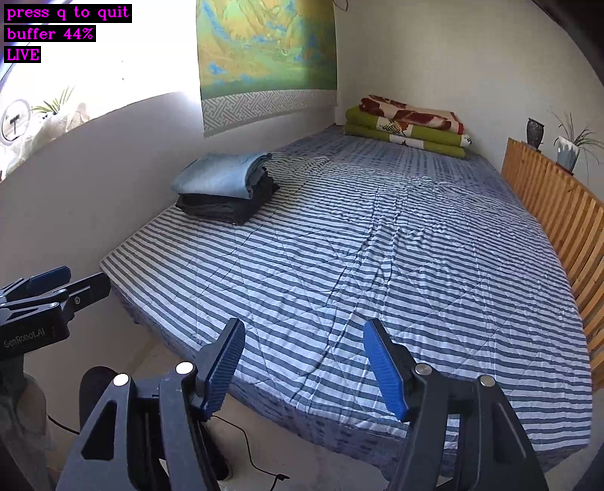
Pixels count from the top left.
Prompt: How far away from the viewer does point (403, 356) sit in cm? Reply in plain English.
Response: The depth of point (403, 356) is 8.5 centimetres.

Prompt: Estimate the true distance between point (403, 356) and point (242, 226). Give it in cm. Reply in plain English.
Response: The vector from point (403, 356) to point (242, 226) has a length of 54.6 centimetres.

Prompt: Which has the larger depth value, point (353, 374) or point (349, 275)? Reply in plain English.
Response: Of point (353, 374) and point (349, 275), the more remote from the camera is point (349, 275).

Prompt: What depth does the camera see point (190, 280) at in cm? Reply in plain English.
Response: From where the picture was taken, point (190, 280) is about 43.9 centimetres away.

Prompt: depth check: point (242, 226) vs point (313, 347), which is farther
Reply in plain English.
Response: As for point (242, 226) and point (313, 347), the farther away is point (242, 226).

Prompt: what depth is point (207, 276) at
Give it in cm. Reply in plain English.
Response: Relative to the camera, point (207, 276) sits at a depth of 44.6 centimetres.

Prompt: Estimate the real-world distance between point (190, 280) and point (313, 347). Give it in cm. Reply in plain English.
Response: The real-world distance between point (190, 280) and point (313, 347) is approximately 28.6 centimetres.

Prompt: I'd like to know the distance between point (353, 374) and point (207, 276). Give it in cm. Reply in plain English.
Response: The 3D distance between point (353, 374) and point (207, 276) comes to 33.1 centimetres.

